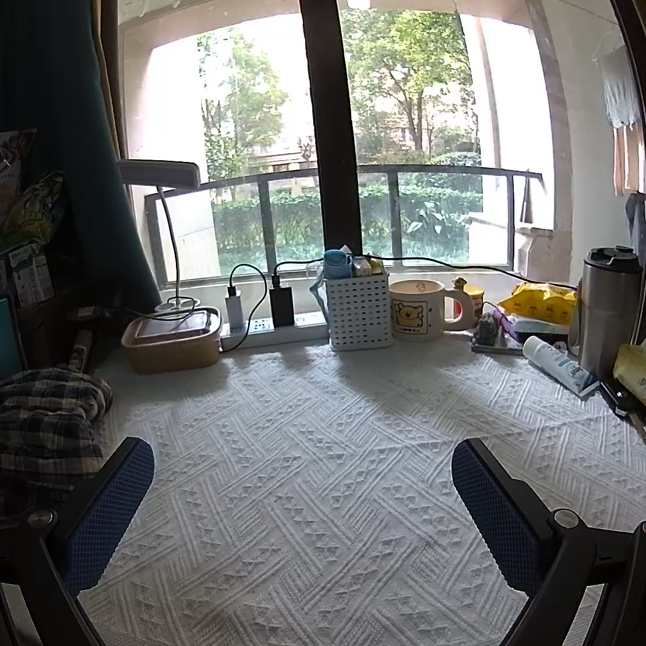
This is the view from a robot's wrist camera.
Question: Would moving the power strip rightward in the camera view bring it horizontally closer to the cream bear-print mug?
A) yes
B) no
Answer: A

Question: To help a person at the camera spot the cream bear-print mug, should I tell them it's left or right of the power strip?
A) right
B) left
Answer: A

